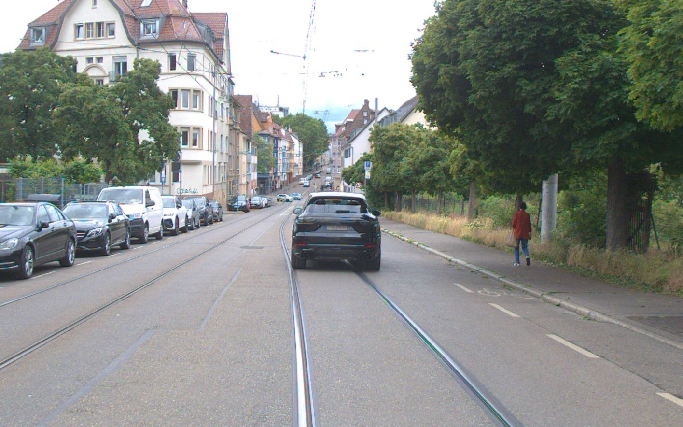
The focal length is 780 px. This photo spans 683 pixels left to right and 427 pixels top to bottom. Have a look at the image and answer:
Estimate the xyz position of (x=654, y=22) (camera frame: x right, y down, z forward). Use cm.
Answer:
(371, -216, 927)

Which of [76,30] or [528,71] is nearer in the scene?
[528,71]

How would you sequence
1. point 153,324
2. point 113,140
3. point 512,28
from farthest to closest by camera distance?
1. point 113,140
2. point 512,28
3. point 153,324

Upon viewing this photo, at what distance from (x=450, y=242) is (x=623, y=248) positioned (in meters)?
12.2

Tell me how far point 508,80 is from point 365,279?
15.1 ft

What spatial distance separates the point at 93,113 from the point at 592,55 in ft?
109

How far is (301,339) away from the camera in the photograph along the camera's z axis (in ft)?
28.6

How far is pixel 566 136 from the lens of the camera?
1576cm

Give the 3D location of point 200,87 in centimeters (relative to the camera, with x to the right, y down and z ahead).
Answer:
(-1299, -1109, 7139)

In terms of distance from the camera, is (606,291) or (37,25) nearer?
(606,291)

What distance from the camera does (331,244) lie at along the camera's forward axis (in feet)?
52.9

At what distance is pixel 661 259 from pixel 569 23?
468 centimetres

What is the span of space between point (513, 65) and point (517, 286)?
13.8 feet

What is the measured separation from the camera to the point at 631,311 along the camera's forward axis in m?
11.5

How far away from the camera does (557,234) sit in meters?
22.3

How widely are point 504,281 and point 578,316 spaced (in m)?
5.11

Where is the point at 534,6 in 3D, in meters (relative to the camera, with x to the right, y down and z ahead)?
(3.46, -3.55, 14.01)

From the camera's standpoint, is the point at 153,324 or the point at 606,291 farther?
the point at 606,291

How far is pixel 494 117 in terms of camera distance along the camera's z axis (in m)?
16.1

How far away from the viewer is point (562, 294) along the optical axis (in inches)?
549

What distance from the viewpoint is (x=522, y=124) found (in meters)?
17.9

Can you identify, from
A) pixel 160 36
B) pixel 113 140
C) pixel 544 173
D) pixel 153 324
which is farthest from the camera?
pixel 160 36

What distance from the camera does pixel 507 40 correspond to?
14.7 metres
